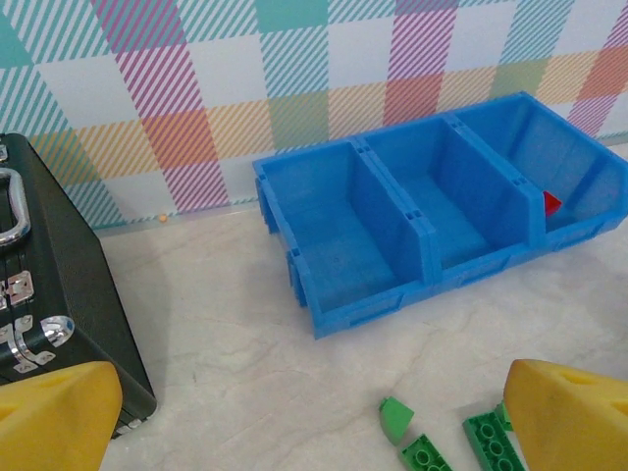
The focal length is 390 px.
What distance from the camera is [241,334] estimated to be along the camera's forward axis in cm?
48.7

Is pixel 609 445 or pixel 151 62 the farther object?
pixel 151 62

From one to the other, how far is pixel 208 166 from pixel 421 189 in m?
0.34

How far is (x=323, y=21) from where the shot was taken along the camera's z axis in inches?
18.75

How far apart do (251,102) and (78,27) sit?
0.701 ft

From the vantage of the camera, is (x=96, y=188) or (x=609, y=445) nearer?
(x=609, y=445)

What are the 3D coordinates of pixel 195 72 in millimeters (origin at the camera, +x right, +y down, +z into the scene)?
(-144, -210, 489)

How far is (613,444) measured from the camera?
6.2cm

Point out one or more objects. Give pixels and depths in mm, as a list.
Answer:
- bins (422,245): 441 mm
- black case (59,294): 287 mm

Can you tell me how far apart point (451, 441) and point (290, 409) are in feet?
0.57

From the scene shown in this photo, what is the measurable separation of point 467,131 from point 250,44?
0.32 m

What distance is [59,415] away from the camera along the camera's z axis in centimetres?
7.2

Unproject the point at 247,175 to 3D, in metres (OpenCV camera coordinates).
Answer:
(-0.098, -0.100, 0.626)

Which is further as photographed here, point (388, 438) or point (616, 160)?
point (616, 160)

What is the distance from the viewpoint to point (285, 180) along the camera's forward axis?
0.55 metres

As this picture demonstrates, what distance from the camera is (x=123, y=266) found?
0.56 metres

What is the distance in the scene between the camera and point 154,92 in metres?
0.50

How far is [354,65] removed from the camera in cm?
52.8
